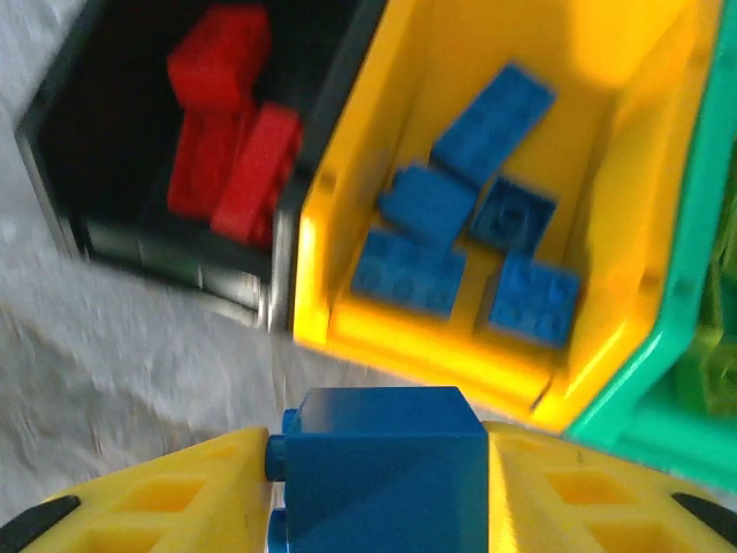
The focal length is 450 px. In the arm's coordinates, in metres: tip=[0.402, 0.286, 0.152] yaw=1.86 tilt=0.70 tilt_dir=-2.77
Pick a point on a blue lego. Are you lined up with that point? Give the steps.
Blue lego: pixel (380, 461)
Going straight down, the gripper lands at: (375, 447)
Gap right in the image ≈ 0.002 m
Gap up in the image ≈ -0.001 m
Image right, in the arm's axes = (cos(yaw), sin(yaw)) = (cos(1.86), sin(1.86)) = (-0.285, 0.958)
Image up, in the arm's axes = (-sin(yaw), cos(yaw)) = (-0.958, -0.285)
Move = gap right · image right + gap up · image up = 0.002 · (-0.285, 0.958) + (-0.001) · (-0.958, -0.285) = (0.000, 0.002) m
Target = tip + move = (0.402, 0.286) + (0.000, 0.002) = (0.402, 0.288) m
Distance to move = √(0.000² + 0.002²) = 0.002 m
Lined up (within 0.02 m)? 0.002 < 0.02, so yes
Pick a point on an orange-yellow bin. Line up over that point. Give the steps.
Orange-yellow bin: pixel (426, 346)
Going straight down, the gripper lands at: (375, 447)
Gap right in the image ≈ 0.016 m
Gap up in the image ≈ 0.029 m
Image right, in the arm's axes = (cos(yaw), sin(yaw)) = (cos(1.86), sin(1.86)) = (-0.285, 0.958)
Image up, in the arm's axes = (-sin(yaw), cos(yaw)) = (-0.958, -0.285)
Move = gap right · image right + gap up · image up = 0.016 · (-0.285, 0.958) + 0.029 · (-0.958, -0.285) = (-0.032, 0.007) m
Target = tip + move = (0.402, 0.286) + (-0.032, 0.007) = (0.370, 0.293) m
Distance to move = √((-0.032)² + 0.007²) = 0.033 m
Already lined up (within 0.02 m)? 0.033 ≥ 0.02, so no
